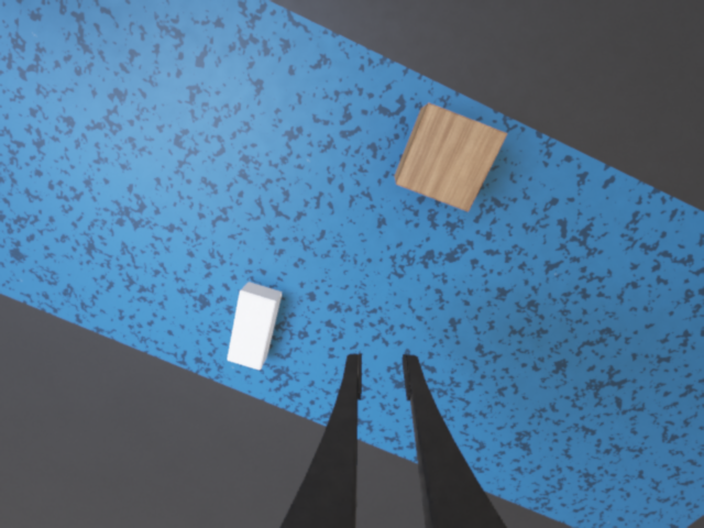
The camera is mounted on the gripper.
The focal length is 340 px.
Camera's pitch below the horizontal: 68°
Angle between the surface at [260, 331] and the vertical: 90°
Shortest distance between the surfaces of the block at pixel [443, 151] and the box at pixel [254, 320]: 10.5 cm
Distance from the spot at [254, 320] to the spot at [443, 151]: 15.2 cm
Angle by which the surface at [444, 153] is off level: 0°
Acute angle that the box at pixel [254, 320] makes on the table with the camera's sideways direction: 74°
